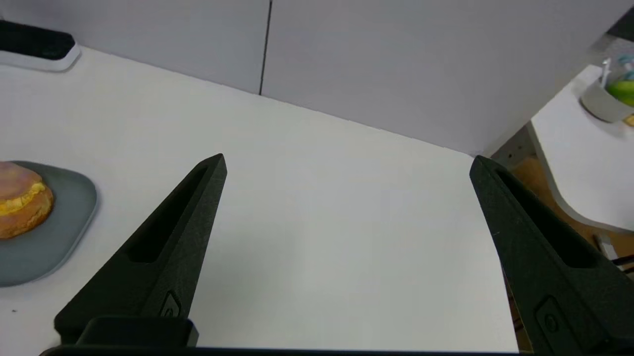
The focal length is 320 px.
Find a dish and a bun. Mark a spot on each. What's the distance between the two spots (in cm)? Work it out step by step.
Dish: at (55, 237), depth ≈ 34.3 cm
Bun: at (20, 200), depth ≈ 31.6 cm
Difference in the image plane ≈ 4.4 cm
Depth difference = 34.3 - 31.6 = 2.7 cm
Total distance = √(difference in the image plane² + depth difference²) = √(4.4² + 2.7²) = 5.2 cm
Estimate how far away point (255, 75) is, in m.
0.52
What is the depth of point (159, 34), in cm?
47.9
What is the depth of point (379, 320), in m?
0.38
